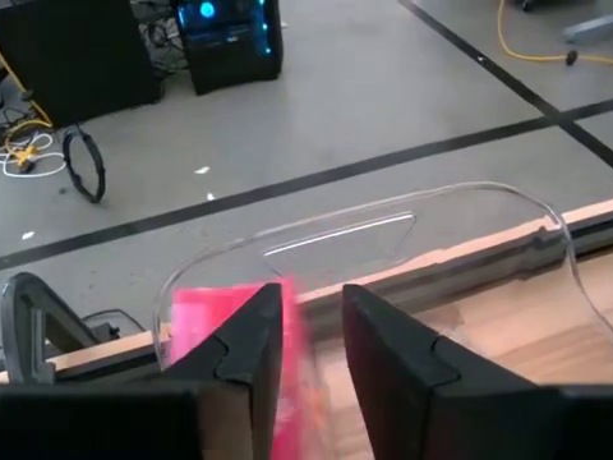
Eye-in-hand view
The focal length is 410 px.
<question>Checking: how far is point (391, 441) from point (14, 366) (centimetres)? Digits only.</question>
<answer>22.0</answer>
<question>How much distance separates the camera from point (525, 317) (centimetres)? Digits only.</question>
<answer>26.1</answer>
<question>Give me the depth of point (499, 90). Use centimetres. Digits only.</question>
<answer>198.4</answer>
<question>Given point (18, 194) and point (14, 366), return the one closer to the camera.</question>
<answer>point (14, 366)</answer>
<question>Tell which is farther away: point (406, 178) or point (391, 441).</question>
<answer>point (406, 178)</answer>
